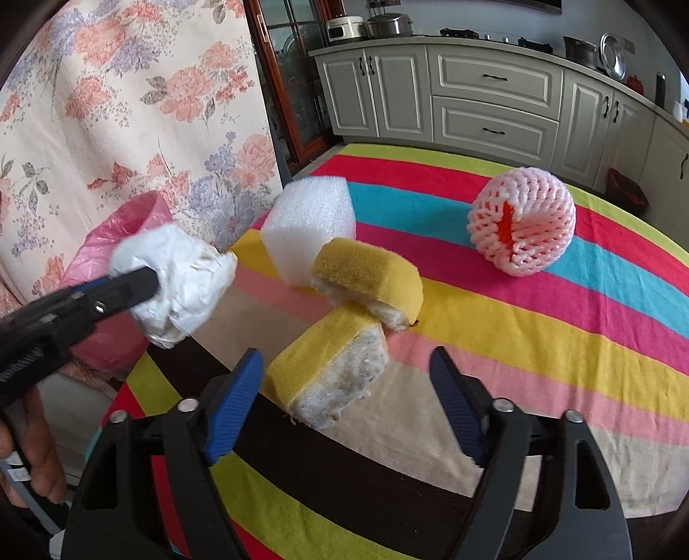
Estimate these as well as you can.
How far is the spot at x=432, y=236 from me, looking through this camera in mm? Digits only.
219
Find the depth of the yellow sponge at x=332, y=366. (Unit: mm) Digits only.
115
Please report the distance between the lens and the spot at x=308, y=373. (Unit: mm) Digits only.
112
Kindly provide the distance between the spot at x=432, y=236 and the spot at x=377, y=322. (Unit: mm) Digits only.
127
